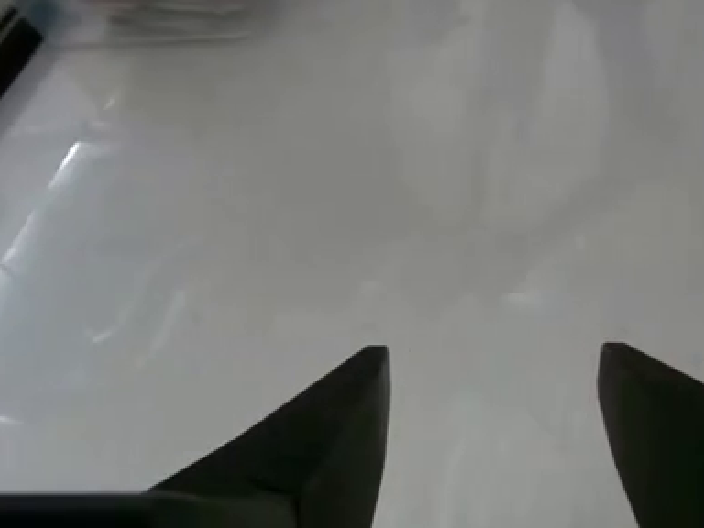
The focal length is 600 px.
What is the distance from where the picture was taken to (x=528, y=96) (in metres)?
0.274

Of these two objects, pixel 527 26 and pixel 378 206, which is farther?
pixel 527 26

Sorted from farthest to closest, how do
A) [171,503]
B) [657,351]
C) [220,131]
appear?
[220,131] → [657,351] → [171,503]

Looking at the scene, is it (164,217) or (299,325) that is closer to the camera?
(299,325)

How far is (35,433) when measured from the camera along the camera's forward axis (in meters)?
0.250

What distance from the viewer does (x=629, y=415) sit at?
0.283 ft

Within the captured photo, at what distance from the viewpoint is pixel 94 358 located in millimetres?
262

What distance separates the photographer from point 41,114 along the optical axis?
366 millimetres

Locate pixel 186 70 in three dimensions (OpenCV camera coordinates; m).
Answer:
(-0.092, -0.109, 0.354)

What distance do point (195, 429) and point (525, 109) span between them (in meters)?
0.197

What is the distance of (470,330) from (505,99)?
4.79 inches

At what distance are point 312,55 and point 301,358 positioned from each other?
179 mm

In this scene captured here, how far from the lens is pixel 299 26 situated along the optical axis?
1.148 feet

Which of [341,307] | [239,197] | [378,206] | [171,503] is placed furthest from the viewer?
[239,197]

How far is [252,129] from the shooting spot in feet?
1.023

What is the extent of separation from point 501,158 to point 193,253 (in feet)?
0.470

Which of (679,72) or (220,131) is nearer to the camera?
(679,72)

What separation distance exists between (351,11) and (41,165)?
187 mm

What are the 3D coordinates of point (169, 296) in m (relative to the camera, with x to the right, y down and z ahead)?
(-0.077, 0.014, 0.268)

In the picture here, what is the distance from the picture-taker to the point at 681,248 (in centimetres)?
21.0

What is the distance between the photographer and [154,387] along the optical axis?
246 mm

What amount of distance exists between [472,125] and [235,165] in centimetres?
11.6

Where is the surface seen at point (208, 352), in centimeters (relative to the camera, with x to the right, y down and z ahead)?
(-5.6, 3.6, 24.7)
